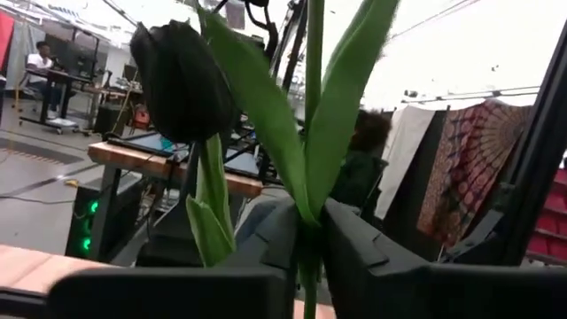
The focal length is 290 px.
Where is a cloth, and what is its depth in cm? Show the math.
Location: (483, 128)
Endpoints: (425, 233), (496, 100)
Apparent size = sqrt((496 - 425)^2 + (233 - 100)^2) = 151 px
Actual size ≈ 131.0 cm
Distance from the camera = focal length * actual size / apparent size = 290 * 131.0 / 151 = 251.6 cm
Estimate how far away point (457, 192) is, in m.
2.477
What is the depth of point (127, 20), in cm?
465.5
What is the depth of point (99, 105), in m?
4.920
